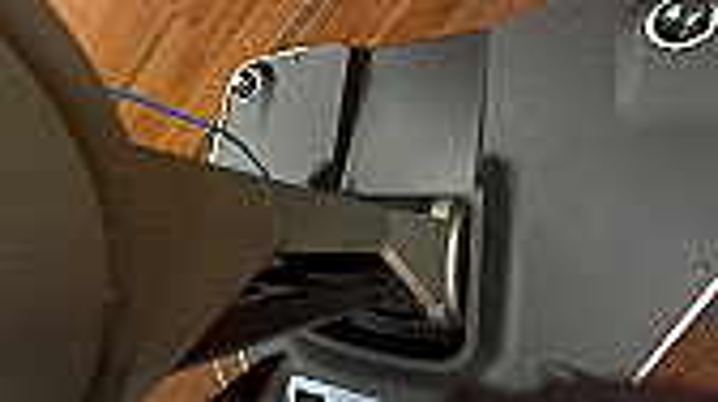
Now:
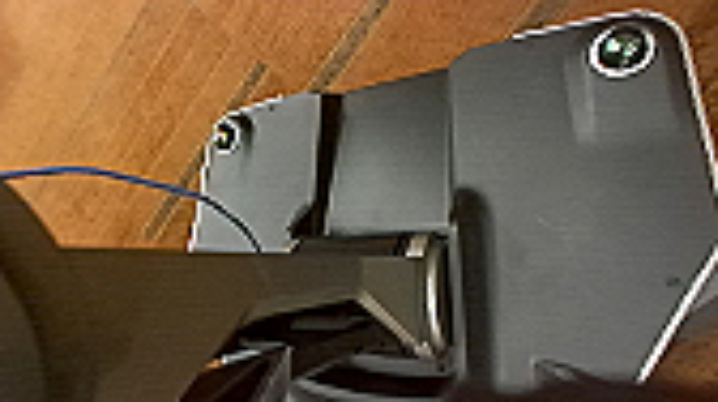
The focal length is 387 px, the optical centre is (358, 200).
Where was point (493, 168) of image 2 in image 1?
[525, 138]
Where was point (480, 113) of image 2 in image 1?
[518, 78]
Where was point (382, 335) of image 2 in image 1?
[400, 291]
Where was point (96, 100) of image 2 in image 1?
[114, 39]
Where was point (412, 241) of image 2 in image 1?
[436, 202]
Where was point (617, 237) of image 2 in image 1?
[648, 219]
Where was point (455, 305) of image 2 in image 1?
[471, 273]
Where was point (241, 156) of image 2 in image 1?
[261, 105]
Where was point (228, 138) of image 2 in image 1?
[250, 86]
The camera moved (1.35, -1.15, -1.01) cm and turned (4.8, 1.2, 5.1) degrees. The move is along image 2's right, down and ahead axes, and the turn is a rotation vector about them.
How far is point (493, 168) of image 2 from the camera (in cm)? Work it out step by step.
Match in image 1: (525, 138)
Lens distortion: small
Without the rotation = (525, 138) rotated by (-4.8, -1.2, -5.1) degrees = (509, 157)
Shift in x = 509 - 493 = 16 px
Pixels from centre = 509 - 358 = 151 px
Depth = (focal length · move right - pixels from centre · move ahead) / shift = (387 · 1.35 - 151 · (-1.01)) / 16 = (522.45 - (-152.51)) / 16 = 674.96 / 16 = 42.2 cm
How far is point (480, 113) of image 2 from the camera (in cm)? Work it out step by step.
Match in image 1: (518, 78)
Lens distortion: small
Without the rotation = (518, 78) rotated by (-4.8, -1.2, -5.1) degrees = (495, 101)
Shift in x = 495 - 480 = 15 px
Pixels from centre = 495 - 358 = 137 px
Depth = (focal length · move right - pixels from centre · move ahead) / shift = (387 · 1.35 - 137 · (-1.01)) / 15 = (522.45 - (-138.37)) / 15 = 660.82 / 15 = 44.1 cm
